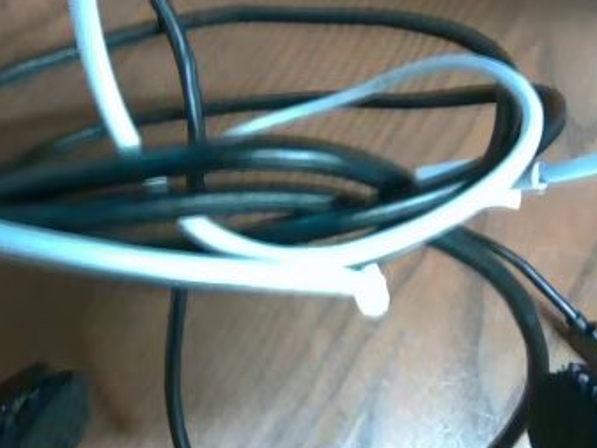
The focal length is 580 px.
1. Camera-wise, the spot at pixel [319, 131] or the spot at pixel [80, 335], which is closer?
The spot at pixel [80, 335].
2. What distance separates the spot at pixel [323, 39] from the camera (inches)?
10.0 inches.
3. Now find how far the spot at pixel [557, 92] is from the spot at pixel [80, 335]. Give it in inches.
9.2 inches.
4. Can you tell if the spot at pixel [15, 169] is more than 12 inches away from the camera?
No.
